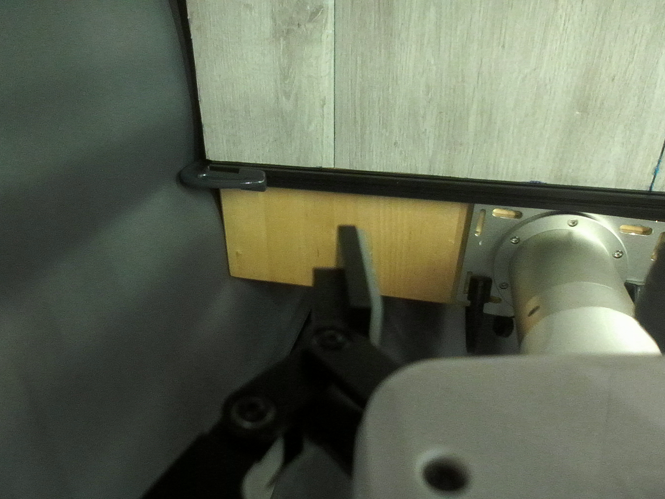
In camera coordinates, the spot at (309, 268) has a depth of 60.2 cm.
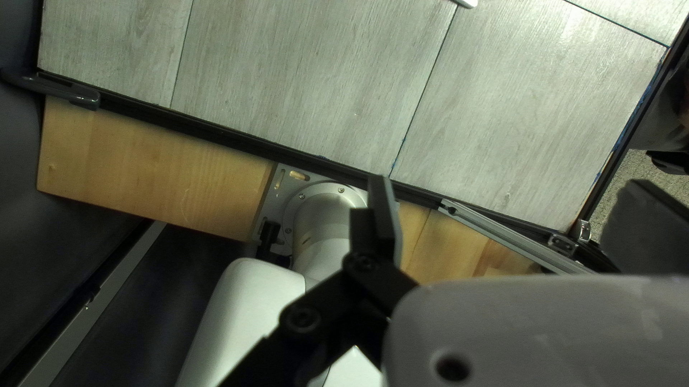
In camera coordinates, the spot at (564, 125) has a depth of 54.5 cm.
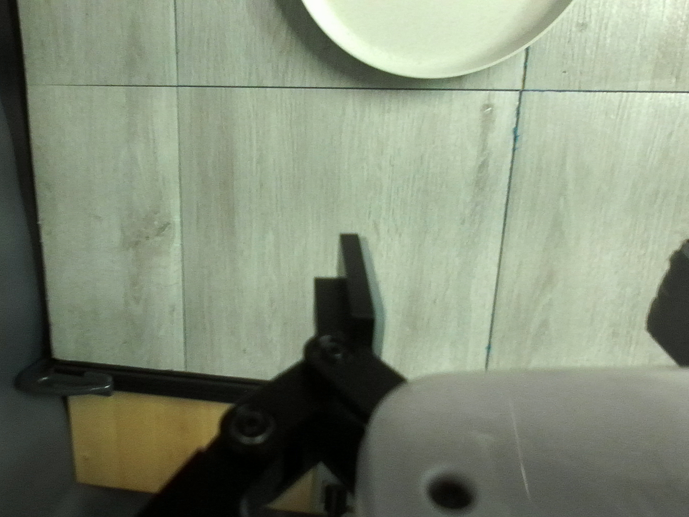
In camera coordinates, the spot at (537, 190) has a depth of 45.9 cm.
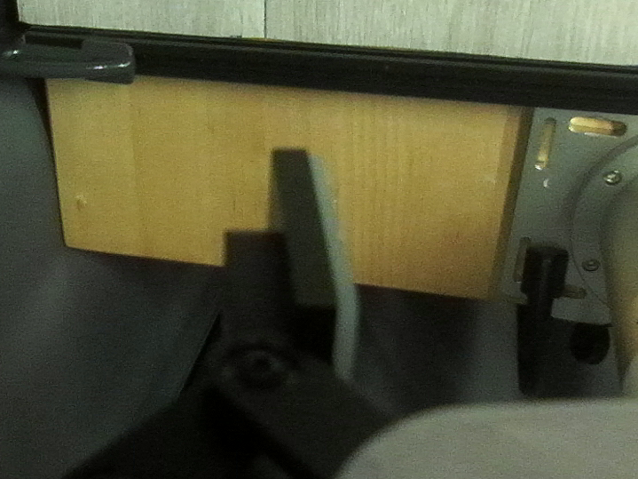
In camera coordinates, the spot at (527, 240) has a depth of 55.8 cm.
